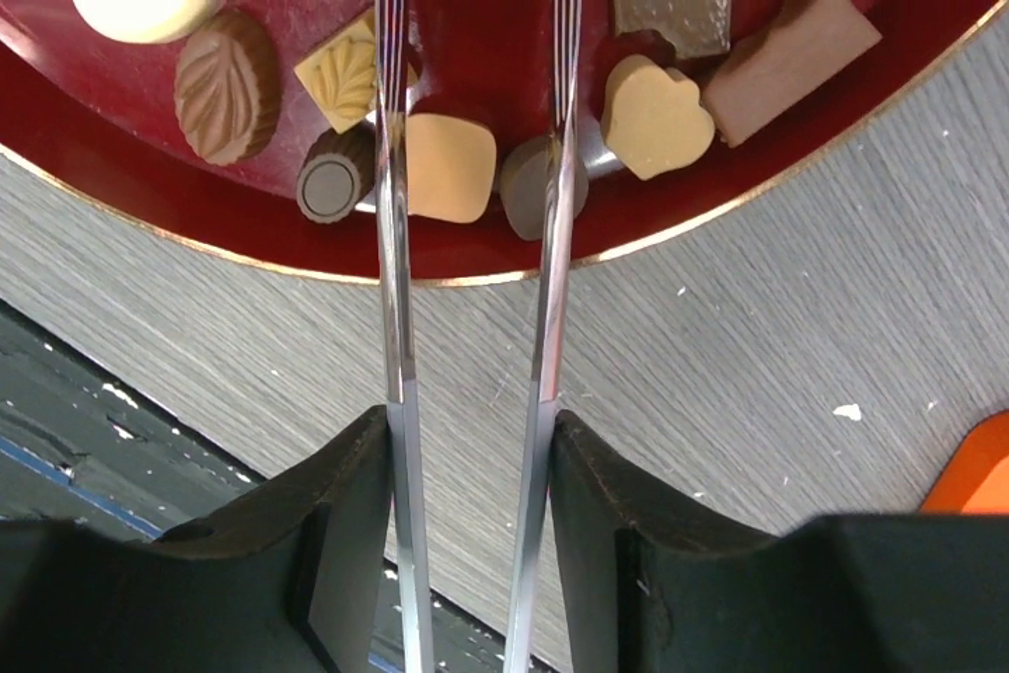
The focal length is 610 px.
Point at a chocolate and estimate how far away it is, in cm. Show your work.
Location: (229, 70)
Edge pixels: (175, 87), (280, 87)
Size in the image = 280 - 175 = 105 px
Physical size: about 2.4 cm
Distance = focal length * physical size / size in the image = 610 * 2.4 / 105 = 13.9 cm
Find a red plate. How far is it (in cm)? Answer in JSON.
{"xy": [52, 90], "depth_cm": 15.8}
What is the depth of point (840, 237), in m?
0.178
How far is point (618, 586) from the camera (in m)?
0.070
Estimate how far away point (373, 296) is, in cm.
19.7
